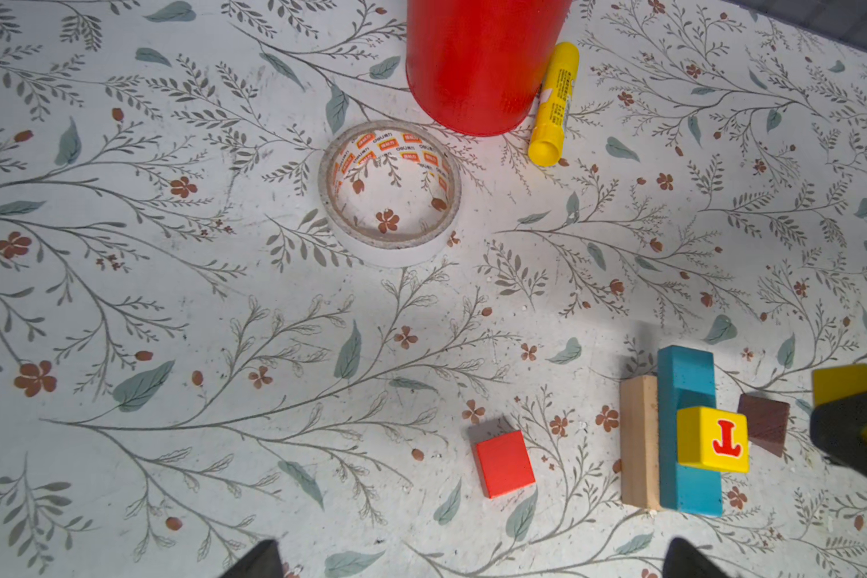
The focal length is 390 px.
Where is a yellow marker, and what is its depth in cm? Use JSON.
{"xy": [546, 146], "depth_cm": 29.2}
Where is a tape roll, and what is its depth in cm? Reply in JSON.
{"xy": [389, 175], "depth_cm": 27.8}
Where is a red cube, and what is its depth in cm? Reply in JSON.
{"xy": [503, 454], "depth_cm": 23.0}
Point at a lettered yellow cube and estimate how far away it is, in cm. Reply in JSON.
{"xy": [713, 447], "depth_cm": 20.3}
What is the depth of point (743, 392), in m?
0.291
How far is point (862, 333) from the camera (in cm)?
32.9
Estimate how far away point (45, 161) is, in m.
0.234
